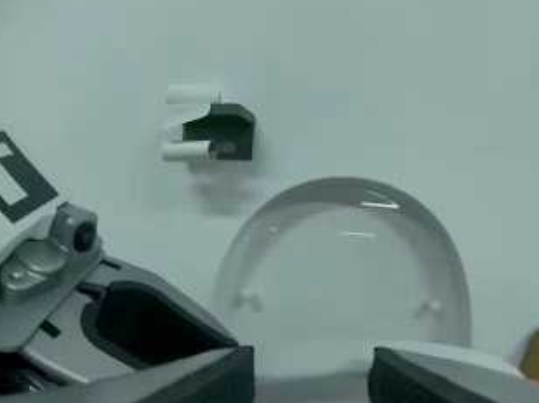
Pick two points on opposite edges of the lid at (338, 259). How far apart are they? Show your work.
Actual size ≈ 32.2 cm
Edges: (223, 259), (460, 261)
Apparent size = sqrt((460 - 223)^2 + (261 - 259)^2) = 237 px
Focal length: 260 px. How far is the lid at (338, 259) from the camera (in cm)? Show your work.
Distance from the camera = focal length * actual size / apparent size = 260 * 32.2 / 237 = 35.3 cm
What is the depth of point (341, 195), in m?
0.35
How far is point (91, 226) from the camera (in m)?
0.13
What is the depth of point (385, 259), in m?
0.36
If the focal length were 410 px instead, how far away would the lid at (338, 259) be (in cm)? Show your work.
Distance from the camera = focal length * actual size / apparent size = 410 * 32.2 / 237 = 55.7 cm
